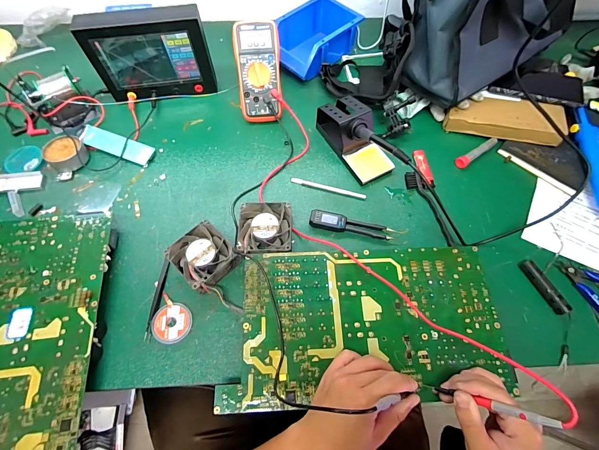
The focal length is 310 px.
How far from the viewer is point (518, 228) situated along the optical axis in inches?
20.03

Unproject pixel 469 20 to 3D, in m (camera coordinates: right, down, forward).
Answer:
(0.262, -0.316, 0.477)

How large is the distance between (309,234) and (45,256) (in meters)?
0.390

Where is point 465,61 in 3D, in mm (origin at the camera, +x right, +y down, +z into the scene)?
(284, -280, 529)

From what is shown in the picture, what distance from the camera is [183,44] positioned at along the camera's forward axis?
21.82 inches

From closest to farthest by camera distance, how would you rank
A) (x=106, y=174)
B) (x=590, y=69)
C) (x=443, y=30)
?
1. (x=443, y=30)
2. (x=106, y=174)
3. (x=590, y=69)

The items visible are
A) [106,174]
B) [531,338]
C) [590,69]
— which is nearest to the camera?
[531,338]

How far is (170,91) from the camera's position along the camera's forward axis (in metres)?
0.627

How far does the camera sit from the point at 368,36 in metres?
0.701

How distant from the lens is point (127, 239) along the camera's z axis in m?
0.501

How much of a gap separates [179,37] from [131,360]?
526 millimetres

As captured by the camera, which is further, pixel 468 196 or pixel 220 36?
pixel 220 36

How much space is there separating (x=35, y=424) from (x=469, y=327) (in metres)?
0.542

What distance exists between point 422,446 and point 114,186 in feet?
2.369

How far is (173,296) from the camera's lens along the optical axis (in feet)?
1.501

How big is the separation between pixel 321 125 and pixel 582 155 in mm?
465

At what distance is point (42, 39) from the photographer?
71.6 centimetres

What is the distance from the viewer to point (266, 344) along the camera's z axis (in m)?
0.396

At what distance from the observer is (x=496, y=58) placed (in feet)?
1.813

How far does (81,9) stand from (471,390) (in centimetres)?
106.2

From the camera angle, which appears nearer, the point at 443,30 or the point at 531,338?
the point at 531,338

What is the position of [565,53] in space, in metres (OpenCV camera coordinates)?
(0.595, -0.384, 0.690)
